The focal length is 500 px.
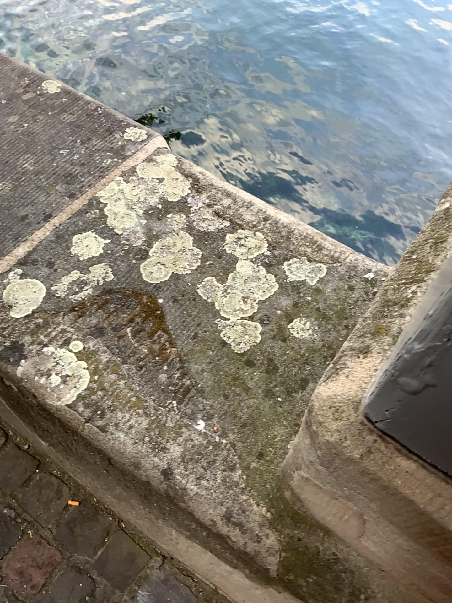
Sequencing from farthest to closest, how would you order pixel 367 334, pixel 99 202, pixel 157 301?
pixel 99 202 > pixel 157 301 > pixel 367 334

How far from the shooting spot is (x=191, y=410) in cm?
57

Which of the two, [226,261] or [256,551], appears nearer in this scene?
[256,551]

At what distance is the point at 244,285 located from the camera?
66 cm

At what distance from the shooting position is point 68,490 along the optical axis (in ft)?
3.79

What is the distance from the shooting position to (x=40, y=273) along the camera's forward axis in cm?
66

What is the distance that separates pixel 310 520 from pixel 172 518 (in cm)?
27

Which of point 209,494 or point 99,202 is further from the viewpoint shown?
point 99,202

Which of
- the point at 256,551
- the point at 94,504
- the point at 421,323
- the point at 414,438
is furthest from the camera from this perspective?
the point at 94,504

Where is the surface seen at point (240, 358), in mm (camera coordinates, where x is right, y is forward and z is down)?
(16, 606, 70)

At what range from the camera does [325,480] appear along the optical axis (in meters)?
0.40

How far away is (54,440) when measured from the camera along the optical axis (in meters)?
0.86

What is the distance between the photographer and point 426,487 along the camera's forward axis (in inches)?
12.4

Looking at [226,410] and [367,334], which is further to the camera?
[226,410]

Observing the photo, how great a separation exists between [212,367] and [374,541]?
0.25m

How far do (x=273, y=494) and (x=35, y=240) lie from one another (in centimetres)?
45

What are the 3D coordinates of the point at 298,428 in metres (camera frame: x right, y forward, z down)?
(0.06, 0.40, 0.10)

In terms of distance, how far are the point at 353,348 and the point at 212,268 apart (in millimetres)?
329

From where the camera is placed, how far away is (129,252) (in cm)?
69

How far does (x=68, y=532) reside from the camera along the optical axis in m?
1.11

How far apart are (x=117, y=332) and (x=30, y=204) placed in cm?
25

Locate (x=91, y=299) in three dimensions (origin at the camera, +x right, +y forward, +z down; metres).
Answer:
(-0.17, 0.64, 0.00)

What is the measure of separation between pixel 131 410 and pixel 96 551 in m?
0.70
